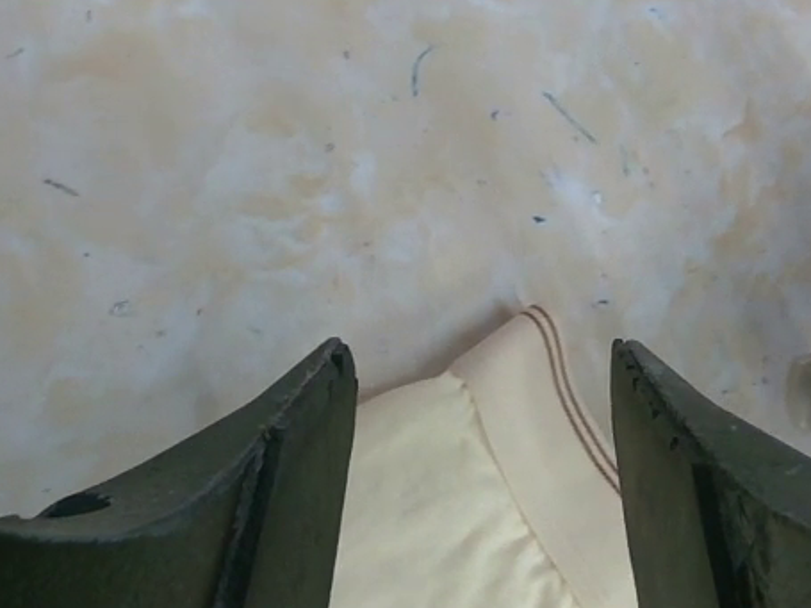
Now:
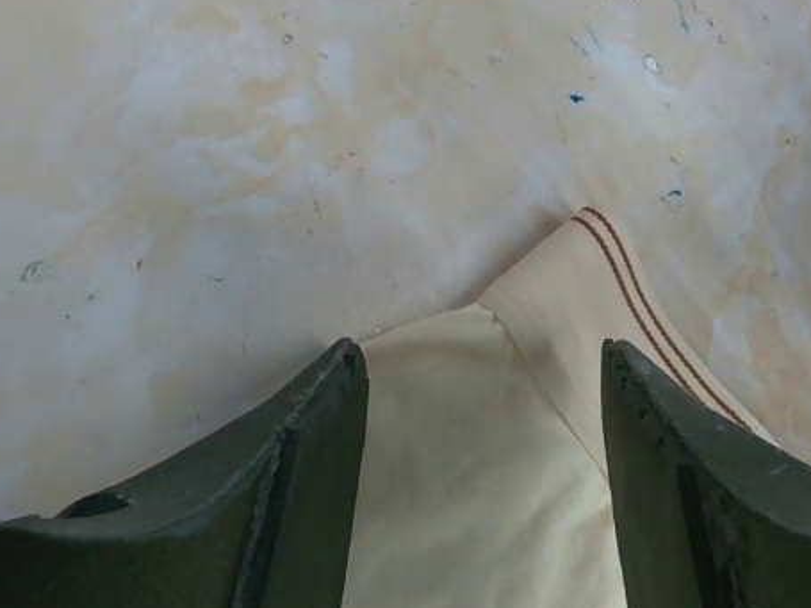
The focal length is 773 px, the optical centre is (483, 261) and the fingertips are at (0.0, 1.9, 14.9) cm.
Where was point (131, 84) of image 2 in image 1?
[209, 169]
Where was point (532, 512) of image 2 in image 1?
[462, 538]
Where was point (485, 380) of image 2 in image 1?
[447, 432]
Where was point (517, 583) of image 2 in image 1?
[446, 592]
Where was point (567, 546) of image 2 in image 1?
[487, 565]
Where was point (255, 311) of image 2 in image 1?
[280, 359]
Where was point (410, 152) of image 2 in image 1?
[410, 247]
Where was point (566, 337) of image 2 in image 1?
[510, 404]
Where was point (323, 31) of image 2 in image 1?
[356, 144]
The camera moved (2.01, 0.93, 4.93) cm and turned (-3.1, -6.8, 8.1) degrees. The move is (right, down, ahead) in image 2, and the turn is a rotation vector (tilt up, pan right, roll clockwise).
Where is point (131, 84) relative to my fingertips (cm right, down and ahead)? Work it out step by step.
In image 1: (209, 169)
Lens distortion: small
With the camera's turn undone = (209, 169) rotated by (3.1, 6.8, -8.1) degrees = (294, 163)
Disparity in x = 294 - 131 = 163 px
Pixels from centre = 294 - 483 = -189 px
Depth = (focal length · move right - pixels from centre · move ahead) / disparity = (773 · 2.01 - (-189) · 4.93) / 163 = (1553.73 - (-931.77)) / 163 = 2485.5 / 163 = 15.2 cm
Right of the camera = (x - centre x) · depth / focal length = (131 - 483) · 15.2 / 773 = -6.9 cm
Down from the camera = (y - centre y) · depth / focal length = (84 - 261) · 15.2 / 773 = -3.5 cm
From the fingertips = (right, down, depth) - fingertips = (-6.9, -3.5, 15.2) - (0.0, 1.9, 14.9) = (-6.9, -5.4, 0.3) cm
Between the fingers? no
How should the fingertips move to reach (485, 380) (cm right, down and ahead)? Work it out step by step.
In image 1: (447, 432)
Lens distortion: small
With the camera's turn undone = (447, 432) rotated by (3.1, 6.8, -8.1) degrees = (560, 386)
Disparity in x = 560 - 485 = 75 px
Pixels from centre = 560 - 483 = 77 px
Depth = (focal length · move right - pixels from centre · move ahead) / disparity = (773 · 2.01 - 77 · 4.93) / 75 = (1553.73 - 379.61) / 75 = 1174.12 / 75 = 15.7 cm
Right of the camera = (x - centre x) · depth / focal length = (485 - 483) · 15.7 / 773 = 0.0 cm
Down from the camera = (y - centre y) · depth / focal length = (380 - 261) · 15.7 / 773 = 2.4 cm
From the fingertips = (right, down, depth) - fingertips = (0.0, 2.4, 15.7) - (0.0, 1.9, 14.9) = (0.0, 0.5, 0.8) cm
Between the fingers? yes
